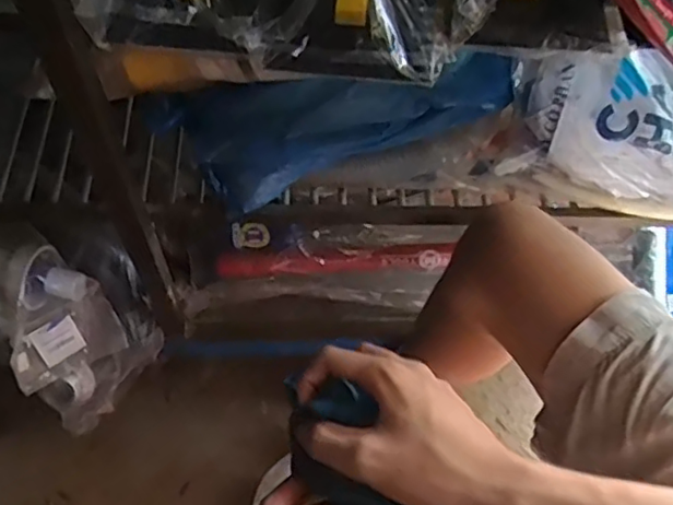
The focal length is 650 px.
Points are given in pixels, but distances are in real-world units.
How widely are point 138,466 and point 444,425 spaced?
2.356ft

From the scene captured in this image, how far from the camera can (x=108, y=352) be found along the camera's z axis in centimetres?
79.6

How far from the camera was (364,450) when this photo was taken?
13.85 inches

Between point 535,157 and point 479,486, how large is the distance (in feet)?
1.389

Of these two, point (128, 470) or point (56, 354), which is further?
point (128, 470)

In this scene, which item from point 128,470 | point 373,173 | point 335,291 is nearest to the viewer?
point 373,173

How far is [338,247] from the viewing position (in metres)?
0.843

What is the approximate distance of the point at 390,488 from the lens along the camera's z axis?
34.7 cm

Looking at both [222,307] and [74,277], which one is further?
[222,307]

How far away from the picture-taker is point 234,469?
0.952 m

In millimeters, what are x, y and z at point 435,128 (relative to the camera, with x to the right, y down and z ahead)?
(98, -124, 655)

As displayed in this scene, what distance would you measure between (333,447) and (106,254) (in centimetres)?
52.5

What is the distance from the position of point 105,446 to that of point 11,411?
0.168 m

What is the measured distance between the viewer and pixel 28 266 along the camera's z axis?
713mm

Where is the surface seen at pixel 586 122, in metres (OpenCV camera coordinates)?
(0.236, -0.123, 0.633)

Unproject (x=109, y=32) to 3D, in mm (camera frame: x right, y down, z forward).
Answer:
(-152, -148, 426)

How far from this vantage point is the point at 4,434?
96.2 centimetres

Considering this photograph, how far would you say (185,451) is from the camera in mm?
958

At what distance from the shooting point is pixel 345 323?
0.879m

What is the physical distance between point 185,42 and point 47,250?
0.416 m

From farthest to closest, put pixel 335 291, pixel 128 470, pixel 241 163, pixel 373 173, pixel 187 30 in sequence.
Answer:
pixel 128 470 → pixel 335 291 → pixel 373 173 → pixel 241 163 → pixel 187 30

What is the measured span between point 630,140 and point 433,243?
0.284 meters

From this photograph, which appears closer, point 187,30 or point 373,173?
point 187,30
